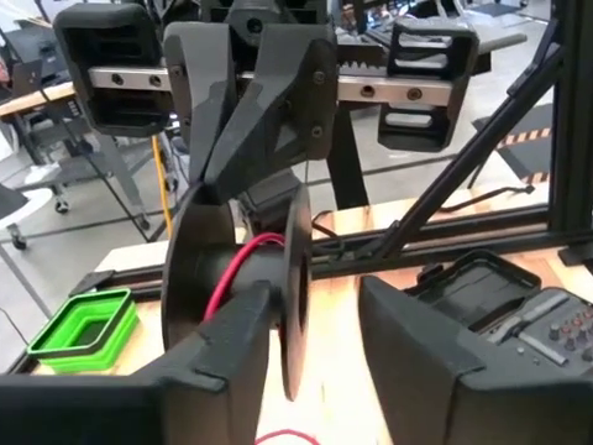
How far is it from the reel at (x=203, y=231) over to point (x=431, y=335)? -> 75 millimetres
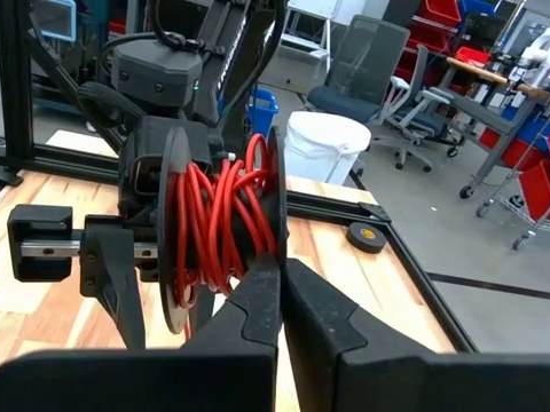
How far is it from the wound red turns at (x=238, y=258) over to point (x=110, y=271)? -> 116 millimetres
